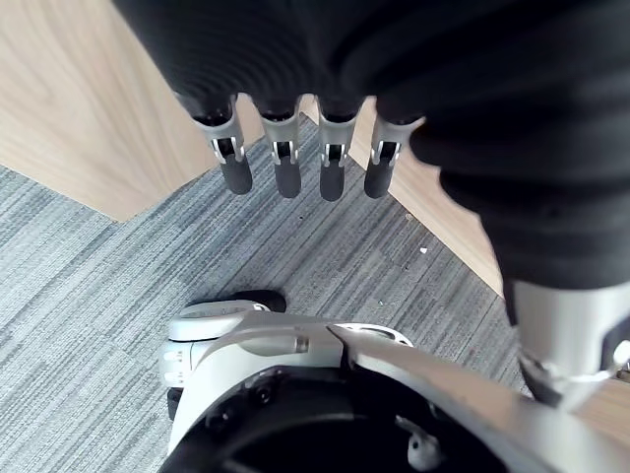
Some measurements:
Question: Between the spot at 161,245 and the spot at 274,356, what's closest to the camera? Use a full sentence.
Answer: Of the spot at 161,245 and the spot at 274,356, the lower depth value goes to the spot at 274,356.

Question: Between the spot at 75,144 and the spot at 30,420, what's closest to the camera? Use a full sentence.
Answer: Of the spot at 75,144 and the spot at 30,420, the lower depth value goes to the spot at 75,144.

Question: Between the spot at 411,311 and the spot at 440,384, what's closest to the camera? Use a full sentence.
Answer: Of the spot at 411,311 and the spot at 440,384, the lower depth value goes to the spot at 440,384.

Question: Find the distance between the spot at 535,258 and the camera. Report lengths in inches. Round it. Use a full sentence.
Answer: The estimated depth of the spot at 535,258 from the camera is 2 inches.

